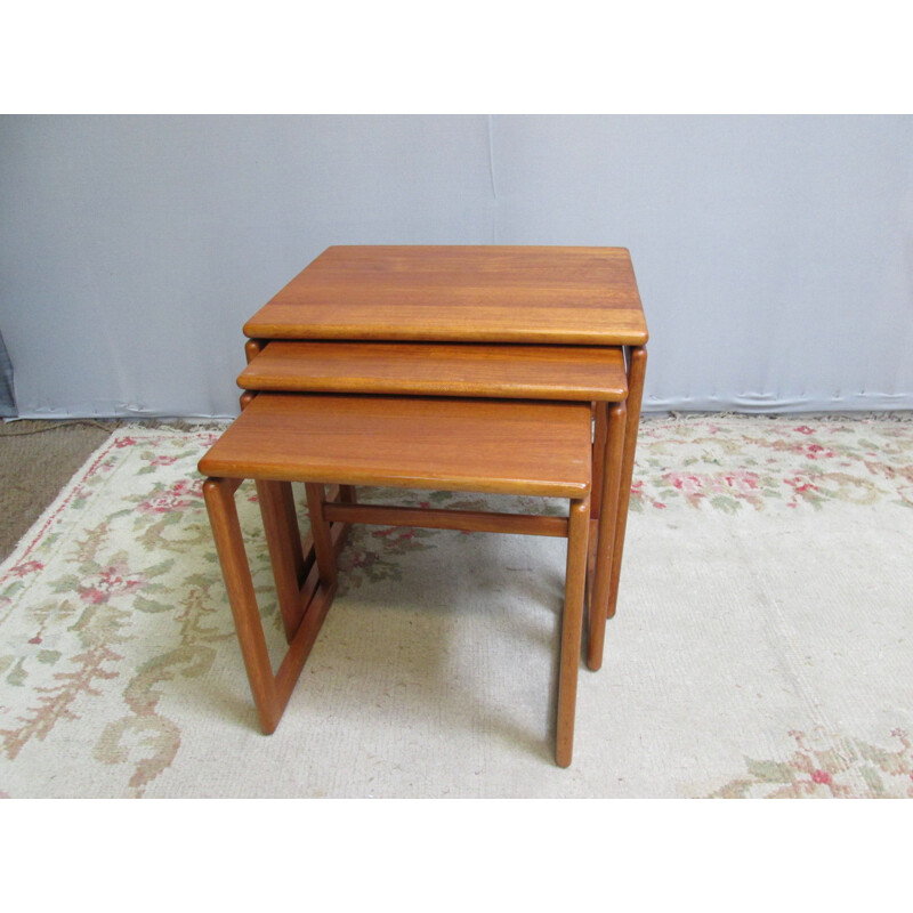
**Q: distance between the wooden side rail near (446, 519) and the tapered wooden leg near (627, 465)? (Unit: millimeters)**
247 mm.

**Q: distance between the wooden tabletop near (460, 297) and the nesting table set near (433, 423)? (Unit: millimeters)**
259 mm.

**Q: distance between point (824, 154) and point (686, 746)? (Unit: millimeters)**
1061 mm.

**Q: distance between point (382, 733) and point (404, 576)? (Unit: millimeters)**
301 mm.

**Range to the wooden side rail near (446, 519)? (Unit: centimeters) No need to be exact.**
129 cm.

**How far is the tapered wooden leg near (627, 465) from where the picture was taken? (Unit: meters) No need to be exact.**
1.25 m.

